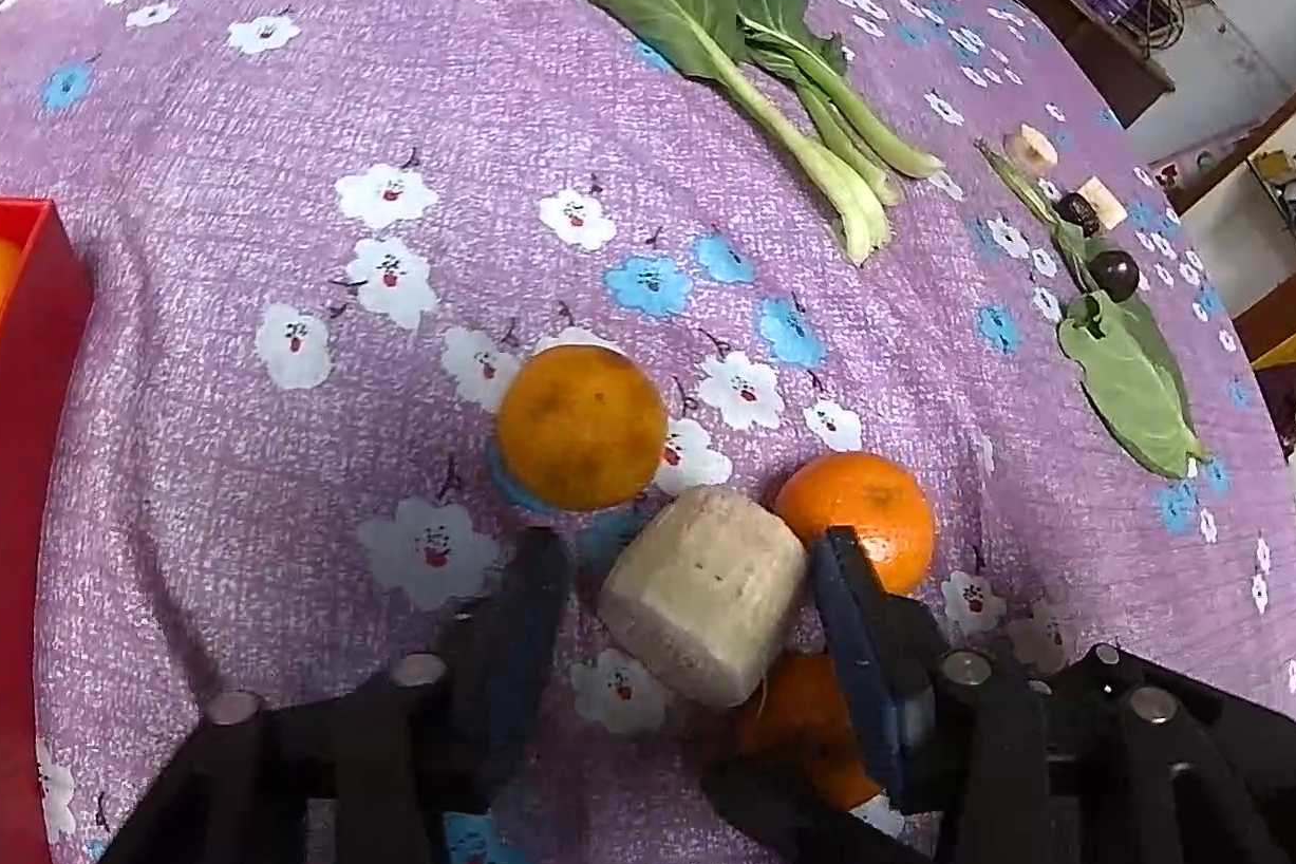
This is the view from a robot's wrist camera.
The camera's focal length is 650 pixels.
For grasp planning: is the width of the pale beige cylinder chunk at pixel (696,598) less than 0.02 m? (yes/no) no
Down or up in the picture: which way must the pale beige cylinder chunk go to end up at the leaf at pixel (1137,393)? up
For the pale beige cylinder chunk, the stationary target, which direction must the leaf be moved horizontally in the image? left
